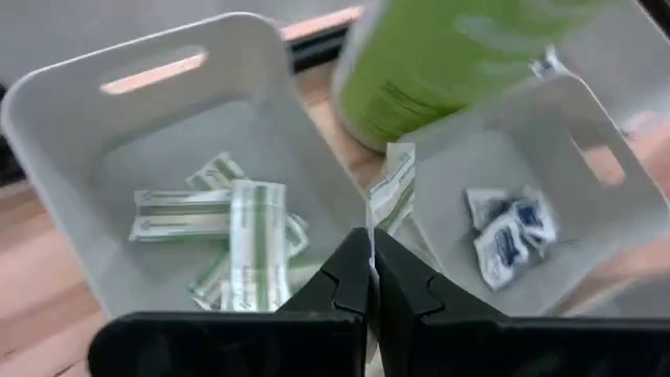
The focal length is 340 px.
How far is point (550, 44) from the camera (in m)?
0.169
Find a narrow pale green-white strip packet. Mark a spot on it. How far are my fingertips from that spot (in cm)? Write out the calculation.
Where the fingertips would meet: pixel (368, 250), depth ≈ 11.0 cm
Narrow pale green-white strip packet: pixel (259, 258), depth ≈ 20.9 cm
Forward = object depth − fingertip depth = 20.9 − 11.0 = 9.9 cm
Right of the fingertips ≈ -5.8 cm
Down from the fingertips ≈ 2.2 cm
Distance = √(forward² + right² + down²) = √(9.9² + (-5.8)² + 2.2²) = 11.7 cm
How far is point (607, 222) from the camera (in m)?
0.272
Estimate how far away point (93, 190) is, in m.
0.204
